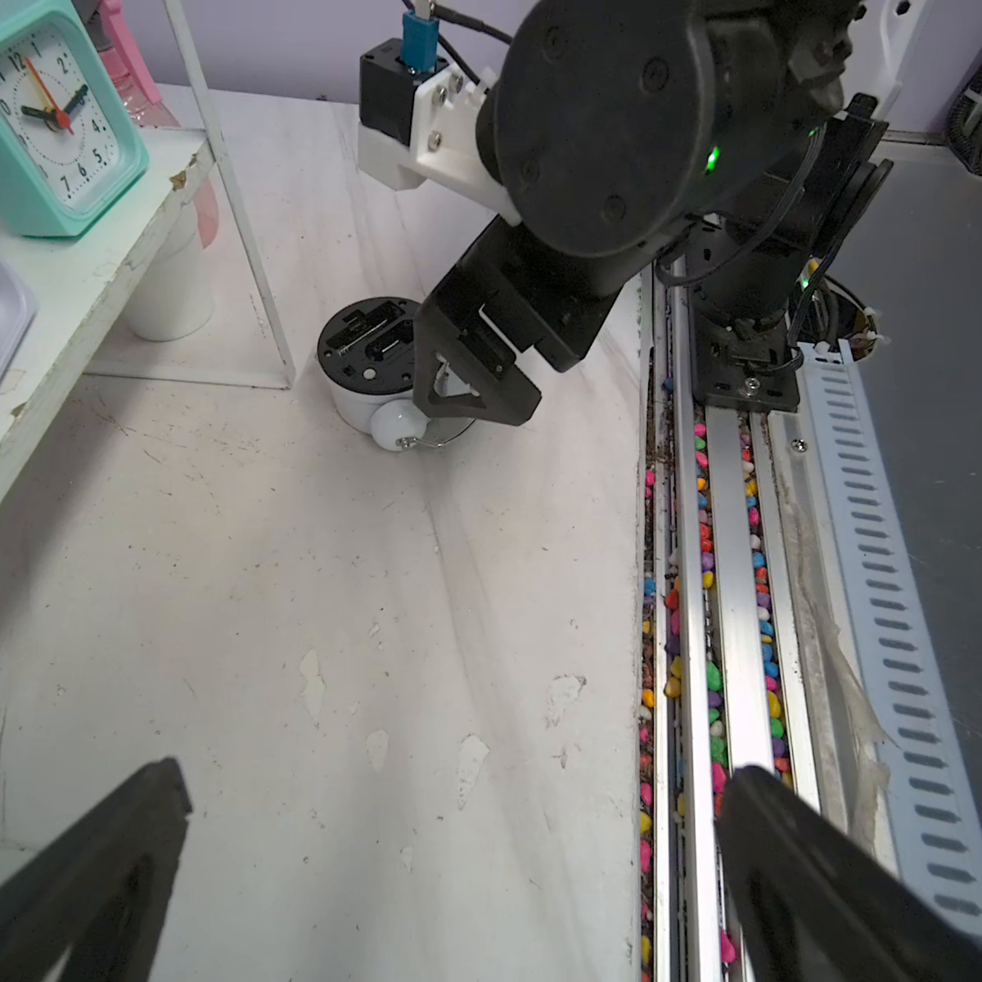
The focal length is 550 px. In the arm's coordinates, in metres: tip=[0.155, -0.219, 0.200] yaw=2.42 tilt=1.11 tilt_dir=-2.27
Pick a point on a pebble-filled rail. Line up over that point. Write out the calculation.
Pebble-filled rail: at (709, 583)
Spot straight below the gripper: (475, 872)
Error right in the image ≈ 0.141 m
Error up in the image ≈ 0.135 m
Image right, in the arm's axes = (cos(yaw), sin(yaw)) = (cos(2.42), sin(2.42)) = (-0.751, 0.661)
Image up, in the arm's axes = (-sin(yaw), cos(yaw)) = (-0.661, -0.751)
Move = error right × image right + error up × image up = 0.141 × (-0.751, 0.661) + 0.135 × (-0.661, -0.751) = (-0.195, -0.008) m
Goal = tip + move = (0.155, -0.219) + (-0.195, -0.008) = (-0.040, -0.227) m
Distance to move = √((-0.195)² + (-0.008)²) = 0.195 m
Already lined up (within 0.02 m)? 0.195 ≥ 0.02, so no
